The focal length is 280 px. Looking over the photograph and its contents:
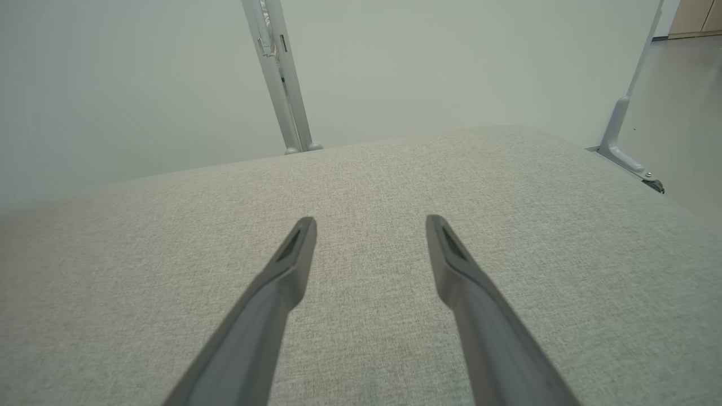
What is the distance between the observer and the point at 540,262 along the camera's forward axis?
0.209 metres

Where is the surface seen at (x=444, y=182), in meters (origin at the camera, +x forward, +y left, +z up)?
(0.303, -0.093, 0.022)

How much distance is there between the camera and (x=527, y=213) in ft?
0.829

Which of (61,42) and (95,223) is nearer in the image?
(95,223)

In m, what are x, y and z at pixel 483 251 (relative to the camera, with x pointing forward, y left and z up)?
(0.222, -0.100, -0.039)

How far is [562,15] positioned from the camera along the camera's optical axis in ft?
2.086

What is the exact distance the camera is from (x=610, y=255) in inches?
8.21

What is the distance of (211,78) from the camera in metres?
0.600

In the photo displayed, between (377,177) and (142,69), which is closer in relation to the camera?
(377,177)

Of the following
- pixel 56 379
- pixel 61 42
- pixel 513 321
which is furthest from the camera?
pixel 61 42

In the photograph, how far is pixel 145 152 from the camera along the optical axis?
2.192ft

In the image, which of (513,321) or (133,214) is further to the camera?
(133,214)

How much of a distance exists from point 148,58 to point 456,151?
2.117 ft

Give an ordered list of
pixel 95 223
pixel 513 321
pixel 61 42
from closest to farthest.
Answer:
pixel 513 321, pixel 95 223, pixel 61 42

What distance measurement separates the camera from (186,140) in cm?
66.8

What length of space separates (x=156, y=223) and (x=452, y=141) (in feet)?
1.245

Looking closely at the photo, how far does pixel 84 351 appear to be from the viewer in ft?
0.619

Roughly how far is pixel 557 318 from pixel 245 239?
25.0cm

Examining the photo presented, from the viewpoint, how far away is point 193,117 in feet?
2.100

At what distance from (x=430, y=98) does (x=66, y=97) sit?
0.833 m

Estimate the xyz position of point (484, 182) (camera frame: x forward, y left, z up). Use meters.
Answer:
(0.297, -0.134, 0.023)

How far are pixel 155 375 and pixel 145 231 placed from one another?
0.173 metres

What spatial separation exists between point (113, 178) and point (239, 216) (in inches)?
25.69
